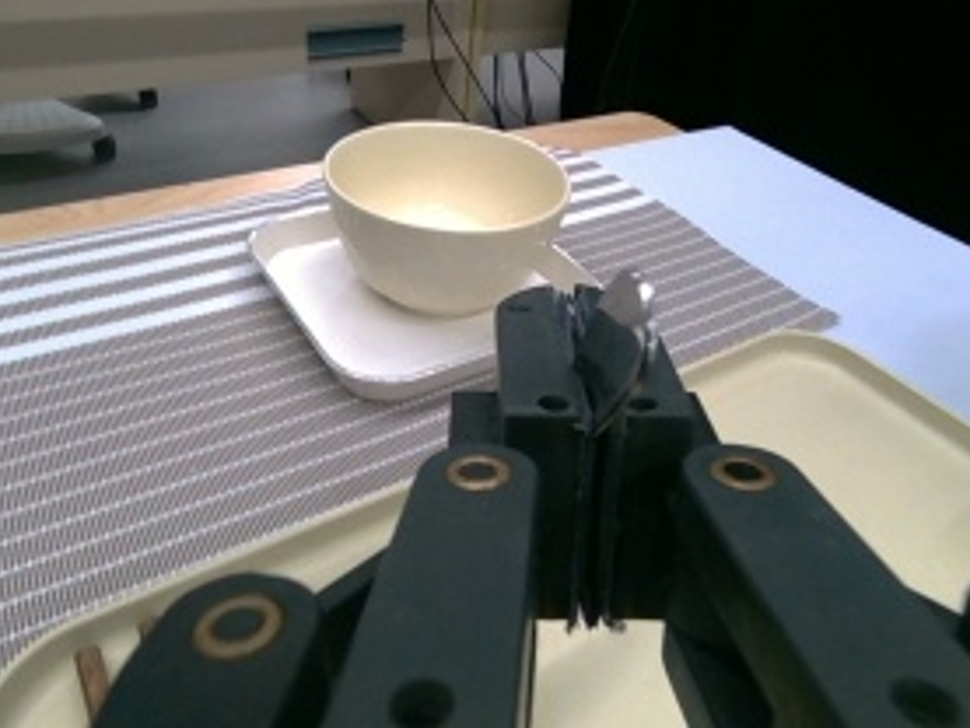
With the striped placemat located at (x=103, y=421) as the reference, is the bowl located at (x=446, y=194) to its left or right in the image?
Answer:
Right
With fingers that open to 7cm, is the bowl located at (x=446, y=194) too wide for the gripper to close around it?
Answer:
Yes
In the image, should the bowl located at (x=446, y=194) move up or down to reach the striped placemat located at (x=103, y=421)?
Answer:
Down
